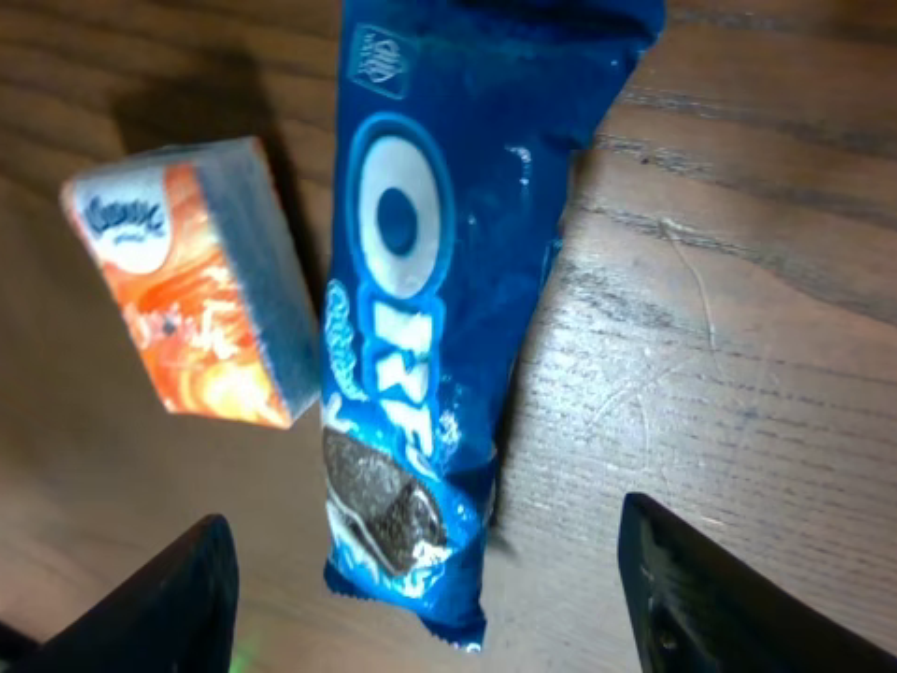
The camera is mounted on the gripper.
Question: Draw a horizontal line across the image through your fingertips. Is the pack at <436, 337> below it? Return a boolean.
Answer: False.

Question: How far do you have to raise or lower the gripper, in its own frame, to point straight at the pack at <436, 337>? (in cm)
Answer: 2.2 cm up.

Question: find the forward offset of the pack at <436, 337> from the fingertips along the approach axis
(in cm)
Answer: 3.5 cm.

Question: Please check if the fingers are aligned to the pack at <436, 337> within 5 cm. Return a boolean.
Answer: true

